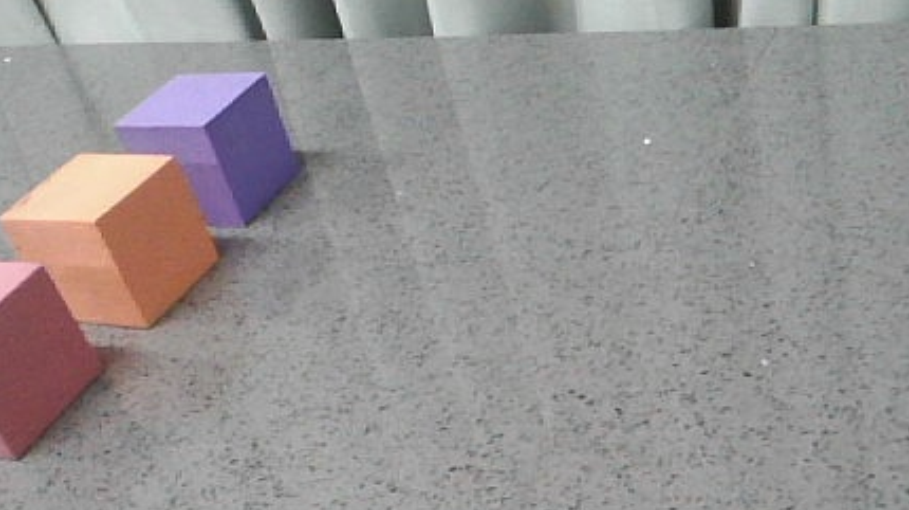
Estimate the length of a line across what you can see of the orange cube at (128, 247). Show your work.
Real span ≈ 8.7 cm
Opposite edges: (63, 165), (174, 304)
Apparent span = √((174 - 63)² + (304 - 165)²) = 178 px
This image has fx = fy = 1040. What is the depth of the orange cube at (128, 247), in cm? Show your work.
Depth = focal length · real span / apparent span = 1040 · 8.7 / 178 = 50.8 cm
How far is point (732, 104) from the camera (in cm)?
55.2
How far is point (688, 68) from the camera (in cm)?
59.6
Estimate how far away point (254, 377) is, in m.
0.45
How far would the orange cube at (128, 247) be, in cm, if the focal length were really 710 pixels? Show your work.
Depth = focal length · real span / apparent span = 710 · 8.7 / 178 = 34.7 cm
